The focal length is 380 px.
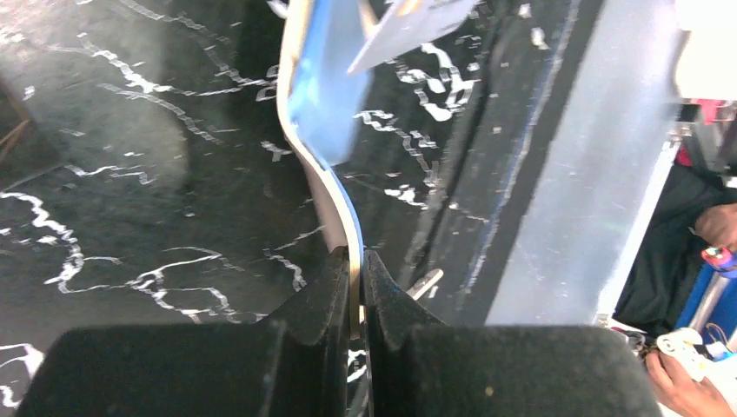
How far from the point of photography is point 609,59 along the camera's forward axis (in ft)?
1.381

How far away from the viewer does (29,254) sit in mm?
148

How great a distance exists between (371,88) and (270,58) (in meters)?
0.067

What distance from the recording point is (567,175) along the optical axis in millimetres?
425

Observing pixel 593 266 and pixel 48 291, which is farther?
pixel 593 266

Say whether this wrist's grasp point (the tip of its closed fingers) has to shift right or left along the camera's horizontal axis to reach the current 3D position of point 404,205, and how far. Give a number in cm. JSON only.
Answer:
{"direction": "right", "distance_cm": 3.4}

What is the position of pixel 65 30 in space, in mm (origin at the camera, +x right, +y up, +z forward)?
(-110, 67, 138)

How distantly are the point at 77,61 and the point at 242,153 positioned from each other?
2.92 inches

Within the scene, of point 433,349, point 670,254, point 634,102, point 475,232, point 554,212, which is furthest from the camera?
point 670,254

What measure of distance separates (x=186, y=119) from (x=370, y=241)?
5.52 inches

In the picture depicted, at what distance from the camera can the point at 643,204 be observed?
2.112 feet

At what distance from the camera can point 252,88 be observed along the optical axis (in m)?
0.186

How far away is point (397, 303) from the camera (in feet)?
0.292

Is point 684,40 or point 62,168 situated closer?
point 62,168

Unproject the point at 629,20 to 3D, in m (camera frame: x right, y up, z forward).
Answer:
(0.310, 0.221, 0.428)

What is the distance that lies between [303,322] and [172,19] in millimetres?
149

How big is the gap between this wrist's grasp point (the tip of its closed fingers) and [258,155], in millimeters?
84

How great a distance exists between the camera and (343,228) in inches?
5.20

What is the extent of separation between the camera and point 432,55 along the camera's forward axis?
25.4 cm

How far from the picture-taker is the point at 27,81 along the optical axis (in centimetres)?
13.5

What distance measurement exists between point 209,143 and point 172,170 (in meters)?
0.021

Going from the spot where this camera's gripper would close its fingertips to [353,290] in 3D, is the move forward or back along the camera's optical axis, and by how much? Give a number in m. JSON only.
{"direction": "back", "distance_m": 0.029}

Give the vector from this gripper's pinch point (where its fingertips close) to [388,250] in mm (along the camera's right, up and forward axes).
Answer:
(22, -10, 126)

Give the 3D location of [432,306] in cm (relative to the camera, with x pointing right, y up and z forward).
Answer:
(6.3, -8.3, 33.2)

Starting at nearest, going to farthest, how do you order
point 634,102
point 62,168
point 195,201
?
point 62,168
point 195,201
point 634,102

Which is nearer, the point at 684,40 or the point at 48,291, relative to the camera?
the point at 48,291

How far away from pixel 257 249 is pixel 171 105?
0.085 meters
